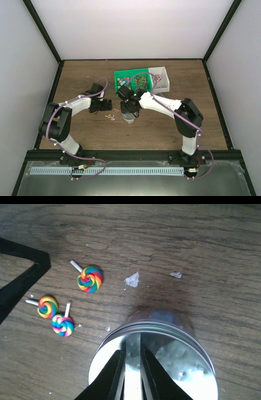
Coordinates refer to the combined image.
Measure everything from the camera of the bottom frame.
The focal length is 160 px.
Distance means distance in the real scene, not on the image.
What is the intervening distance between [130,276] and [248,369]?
14.6cm

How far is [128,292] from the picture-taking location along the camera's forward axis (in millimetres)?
163

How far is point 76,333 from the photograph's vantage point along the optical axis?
0.184 meters

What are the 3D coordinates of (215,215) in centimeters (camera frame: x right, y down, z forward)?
(7.4, -7.4, 13.6)

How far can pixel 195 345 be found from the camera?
95 mm

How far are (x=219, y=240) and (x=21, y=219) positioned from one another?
203mm

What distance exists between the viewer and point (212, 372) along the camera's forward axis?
9.0cm

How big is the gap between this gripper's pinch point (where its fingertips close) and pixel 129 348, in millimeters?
7

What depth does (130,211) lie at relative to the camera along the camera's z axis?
14.9 cm

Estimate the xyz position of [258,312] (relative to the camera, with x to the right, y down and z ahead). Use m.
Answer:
(0.116, 0.009, 0.142)

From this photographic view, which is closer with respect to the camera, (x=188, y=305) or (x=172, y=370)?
(x=172, y=370)

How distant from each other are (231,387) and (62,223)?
0.789ft

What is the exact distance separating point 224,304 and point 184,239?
0.070 metres

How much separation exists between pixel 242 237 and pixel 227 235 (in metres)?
0.012

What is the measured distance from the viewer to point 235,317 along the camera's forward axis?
14.6 centimetres

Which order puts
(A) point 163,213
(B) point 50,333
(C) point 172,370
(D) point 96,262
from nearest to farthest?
(C) point 172,370 → (A) point 163,213 → (D) point 96,262 → (B) point 50,333

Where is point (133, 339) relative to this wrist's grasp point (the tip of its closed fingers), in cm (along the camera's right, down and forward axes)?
(0.1, -1.2, 0.2)

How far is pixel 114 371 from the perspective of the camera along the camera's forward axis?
2.66 inches

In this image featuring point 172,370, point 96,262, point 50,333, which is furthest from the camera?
point 50,333

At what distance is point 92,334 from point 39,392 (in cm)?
12.2

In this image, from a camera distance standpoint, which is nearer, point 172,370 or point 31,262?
point 172,370

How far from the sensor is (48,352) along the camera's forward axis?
0.646ft

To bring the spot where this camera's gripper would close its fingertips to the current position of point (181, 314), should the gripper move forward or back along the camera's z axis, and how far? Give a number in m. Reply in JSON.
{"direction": "forward", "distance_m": 0.061}

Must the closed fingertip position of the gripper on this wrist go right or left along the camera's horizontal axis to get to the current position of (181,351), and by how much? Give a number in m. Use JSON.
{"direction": "right", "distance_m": 0.029}

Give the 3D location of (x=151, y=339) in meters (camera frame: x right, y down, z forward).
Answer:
(0.013, 0.022, 0.094)

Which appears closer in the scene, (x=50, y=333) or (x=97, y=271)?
(x=97, y=271)

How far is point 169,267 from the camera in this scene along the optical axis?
0.494 ft
